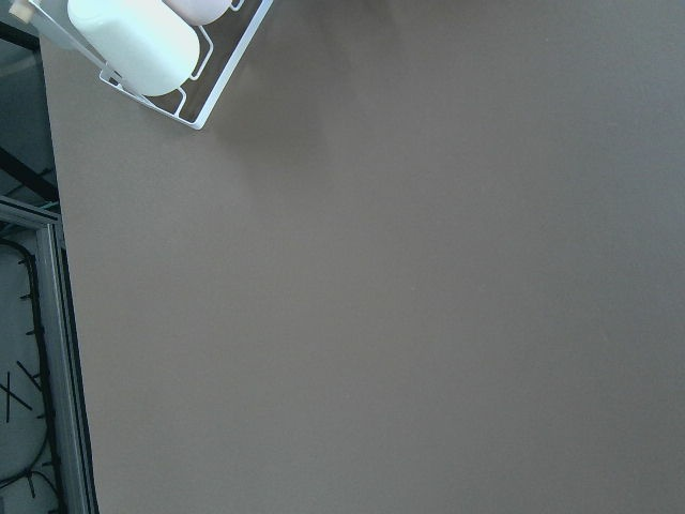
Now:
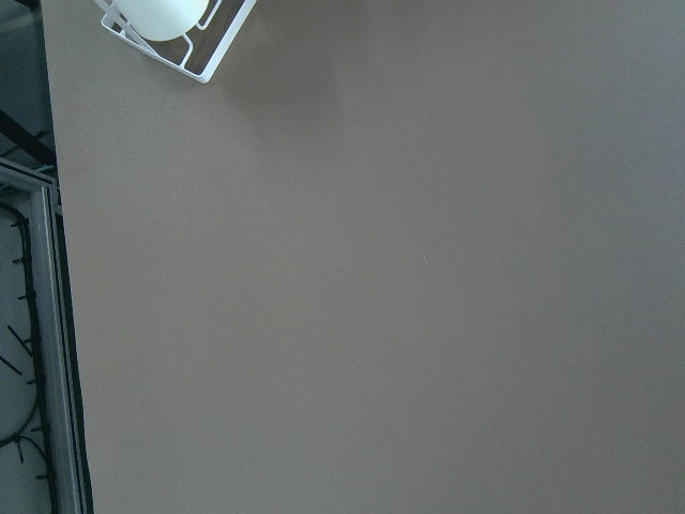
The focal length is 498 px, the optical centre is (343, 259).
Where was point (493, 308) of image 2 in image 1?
[481, 334]
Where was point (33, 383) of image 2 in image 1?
[43, 418]
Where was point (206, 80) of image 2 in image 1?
[199, 127]
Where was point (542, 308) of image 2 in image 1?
[526, 332]
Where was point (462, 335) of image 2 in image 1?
[452, 361]
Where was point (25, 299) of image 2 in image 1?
[33, 334]
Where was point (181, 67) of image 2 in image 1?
[175, 116]
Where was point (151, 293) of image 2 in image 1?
[154, 332]
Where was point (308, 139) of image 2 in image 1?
[298, 179]
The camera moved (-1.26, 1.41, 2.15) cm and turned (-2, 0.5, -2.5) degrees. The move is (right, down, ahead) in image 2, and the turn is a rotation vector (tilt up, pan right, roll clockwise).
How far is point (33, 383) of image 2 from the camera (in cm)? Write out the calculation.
Same point in image 1: (43, 418)
Lens distortion: small
With the camera's turn undone = (43, 418) rotated by (2, -0.5, 2.5) degrees = (34, 387)
Shift in y = 387 − 383 = 4 px, too small to triangulate
Depth ≈ 132.6 cm
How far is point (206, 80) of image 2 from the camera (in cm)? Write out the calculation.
Same point in image 1: (199, 127)
Lens distortion: small
With the camera's turn undone = (199, 127) rotated by (2, -0.5, 2.5) degrees = (199, 101)
Shift in y = 101 − 80 = 21 px
Pixels from centre = 101 − 259 = -158 px
Depth = (focal length × move down − pixels from centre × move ahead) / shift = (498 × 1.41 − (-158) × 2.15) / 21 = (702.18 − (-339.7)) / 21 = 1041.88 / 21 = 49.6 cm
